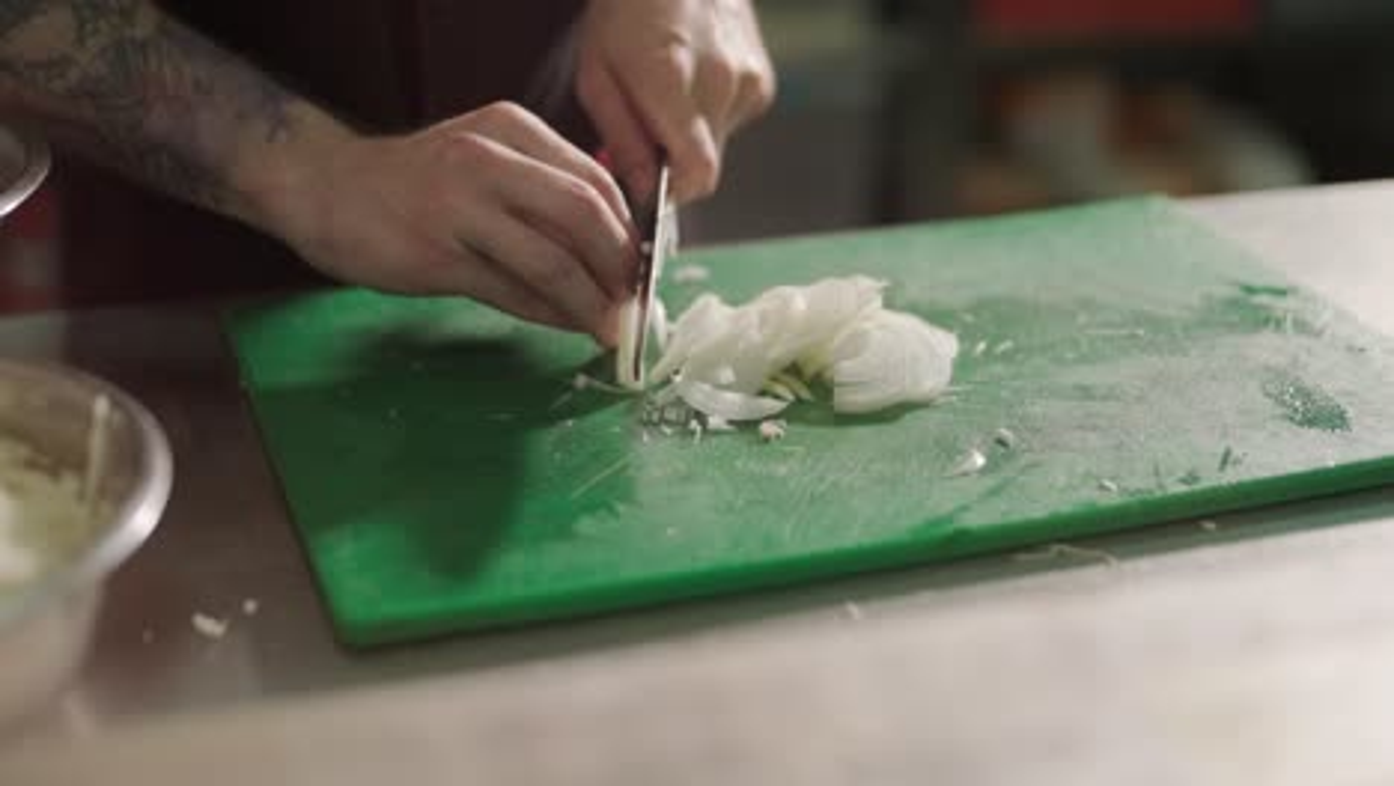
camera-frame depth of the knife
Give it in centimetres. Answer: ~115.3 cm
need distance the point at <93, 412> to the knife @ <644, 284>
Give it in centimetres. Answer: ~25.8 cm
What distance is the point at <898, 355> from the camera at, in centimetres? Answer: ~113.6 cm
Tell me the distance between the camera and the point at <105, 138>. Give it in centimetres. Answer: ~118.5 cm
